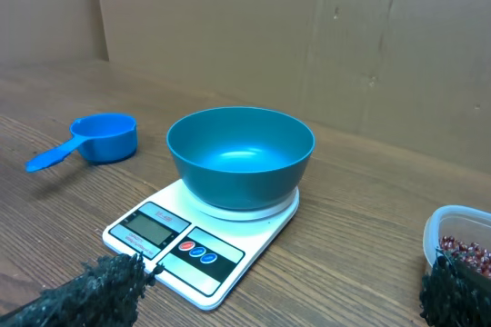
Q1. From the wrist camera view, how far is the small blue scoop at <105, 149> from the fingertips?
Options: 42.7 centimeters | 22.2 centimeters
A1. 42.7 centimeters

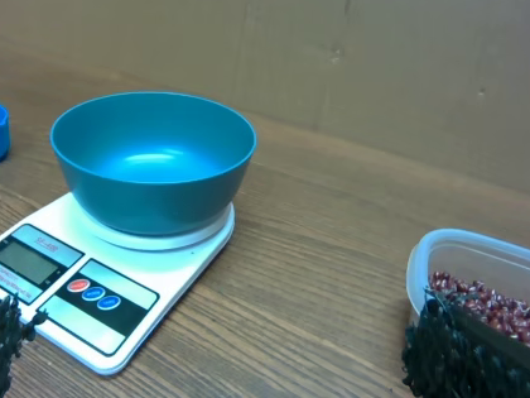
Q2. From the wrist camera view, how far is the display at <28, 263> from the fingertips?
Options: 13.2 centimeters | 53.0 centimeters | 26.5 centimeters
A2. 26.5 centimeters

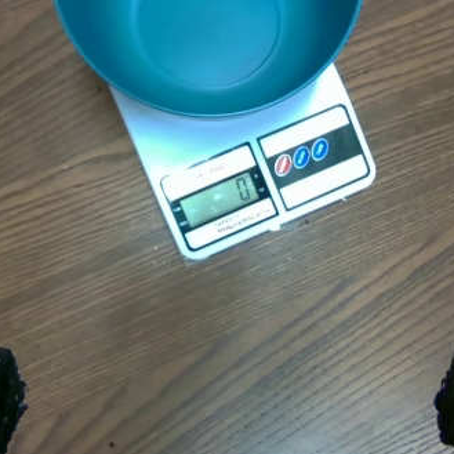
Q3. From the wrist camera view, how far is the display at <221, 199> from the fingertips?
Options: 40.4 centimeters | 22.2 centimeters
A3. 22.2 centimeters

